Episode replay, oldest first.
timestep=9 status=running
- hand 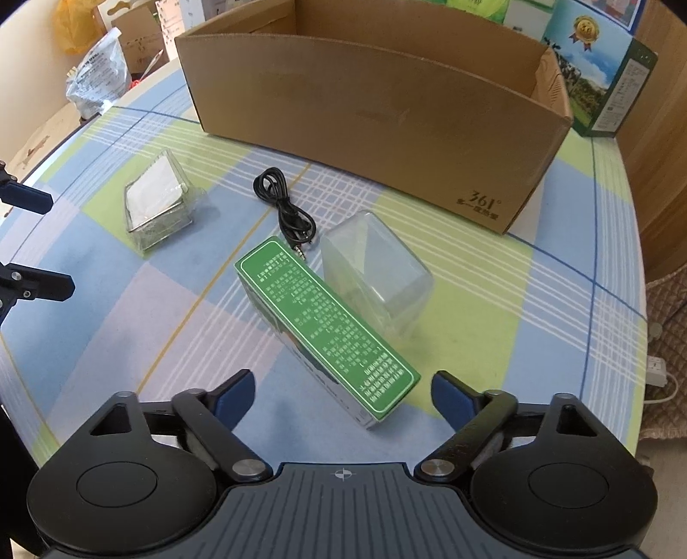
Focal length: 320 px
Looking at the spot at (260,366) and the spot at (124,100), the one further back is the spot at (124,100).
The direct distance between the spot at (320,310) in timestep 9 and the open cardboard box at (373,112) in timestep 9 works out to 15.4 cm.
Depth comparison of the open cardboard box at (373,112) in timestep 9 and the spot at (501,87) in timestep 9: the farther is the open cardboard box at (373,112) in timestep 9.
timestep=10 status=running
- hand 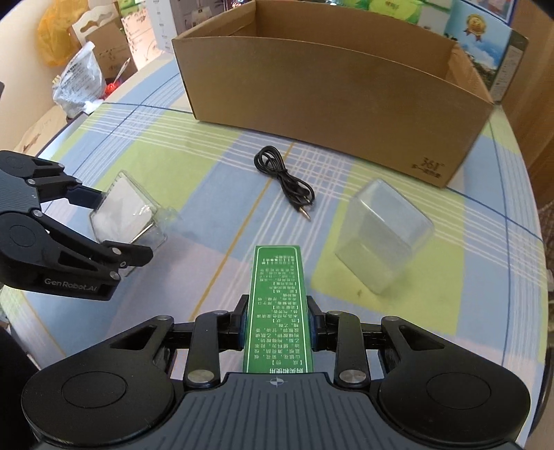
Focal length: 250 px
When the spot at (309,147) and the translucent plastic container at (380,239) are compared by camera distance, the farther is the spot at (309,147).
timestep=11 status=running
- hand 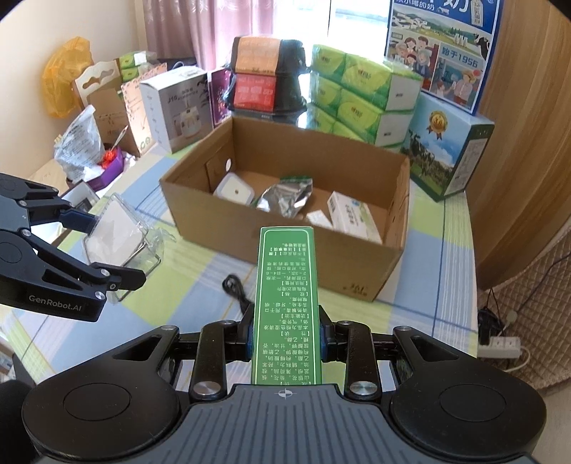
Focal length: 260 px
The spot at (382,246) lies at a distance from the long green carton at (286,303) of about 20.0 cm.
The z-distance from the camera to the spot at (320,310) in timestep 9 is 16.2 cm.
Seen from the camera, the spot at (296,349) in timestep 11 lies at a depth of 9.9 cm.
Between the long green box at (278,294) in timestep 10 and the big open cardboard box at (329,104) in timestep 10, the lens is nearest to the long green box.
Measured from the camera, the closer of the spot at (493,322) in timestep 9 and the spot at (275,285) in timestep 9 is the spot at (275,285) in timestep 9.
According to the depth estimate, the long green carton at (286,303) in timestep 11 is 11.2 cm from the camera.
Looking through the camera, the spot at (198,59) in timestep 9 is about 21.1 cm away.
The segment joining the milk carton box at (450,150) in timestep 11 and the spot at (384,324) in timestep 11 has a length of 36.2 cm.
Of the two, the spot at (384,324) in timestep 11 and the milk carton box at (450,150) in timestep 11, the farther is the milk carton box at (450,150) in timestep 11.
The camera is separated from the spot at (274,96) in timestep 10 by 24.4 cm.
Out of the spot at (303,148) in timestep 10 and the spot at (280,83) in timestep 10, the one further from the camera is the spot at (303,148) in timestep 10.
